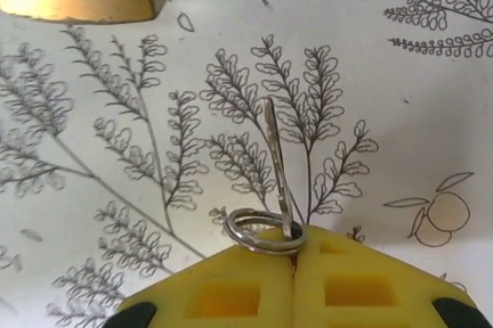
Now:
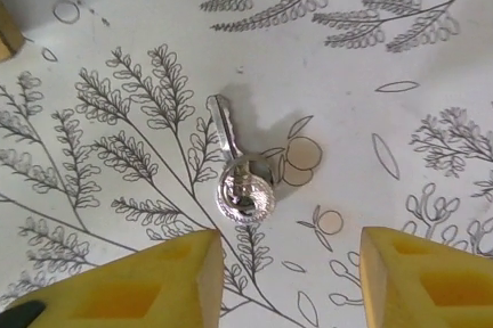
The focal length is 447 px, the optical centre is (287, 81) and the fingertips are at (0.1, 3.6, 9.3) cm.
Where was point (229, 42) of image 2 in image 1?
[405, 64]
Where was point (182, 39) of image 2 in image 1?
[349, 45]
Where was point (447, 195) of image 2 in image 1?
out of view
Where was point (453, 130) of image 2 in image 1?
out of view
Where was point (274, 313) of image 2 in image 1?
out of view
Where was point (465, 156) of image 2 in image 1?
out of view
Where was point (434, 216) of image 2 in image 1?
out of view
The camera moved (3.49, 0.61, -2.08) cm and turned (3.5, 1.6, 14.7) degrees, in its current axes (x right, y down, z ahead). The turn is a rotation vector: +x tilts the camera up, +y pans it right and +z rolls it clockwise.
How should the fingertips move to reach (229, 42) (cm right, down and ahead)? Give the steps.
Same point in image 1: (405, 64)
Lens distortion: small
With the camera's turn undone = (405, 64) rotated by (-3.5, -1.6, -14.7) degrees = (387, 64)
Parallax in x = 387 − 229 = 158 px
Pixels from centre = 387 − 287 = 100 px
Depth = (focal length × move right − pixels from centre × move ahead) / parallax = (447 × 3.49 − 100 × (-2.08)) / 158 = (1560.03 − (-208)) / 158 = 1768.03 / 158 = 11.2 cm
Right of the camera = (x − centre x) × depth / focal length = (229 − 287) × 11.2 / 447 = -1.5 cm
Down from the camera = (y − centre y) × depth / focal length = (42 − 81) × 11.2 / 447 = -1.0 cm
Offset = (right, down, depth) − fingertips = (-1.5, -1.0, 11.2) − (0.1, 3.6, 9.3) = (-1.6, -4.6, 1.9) cm
Is that point where the fingertips would close? no
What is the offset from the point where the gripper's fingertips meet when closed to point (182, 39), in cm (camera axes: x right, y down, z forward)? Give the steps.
Same point in image 1: (349, 45)
Lens distortion: small
With the camera's turn undone = (349, 45) rotated by (-3.5, -1.6, -14.7) degrees = (329, 59)
Parallax in x = 329 − 182 = 147 px
Pixels from centre = 329 − 287 = 42 px
Depth = (focal length × move right − pixels from centre × move ahead) / parallax = (447 × 3.49 − 42 × (-2.08)) / 147 = (1560.03 − (-87.36)) / 147 = 1647.39 / 147 = 11.2 cm
Right of the camera = (x − centre x) × depth / focal length = (182 − 287) × 11.2 / 447 = -2.6 cm
Down from the camera = (y − centre y) × depth / focal length = (39 − 81) × 11.2 / 447 = -1.1 cm
Offset = (right, down, depth) − fingertips = (-2.6, -1.1, 11.2) − (0.1, 3.6, 9.3) = (-2.7, -4.7, 1.9) cm
Is that point where the fingertips would close? no
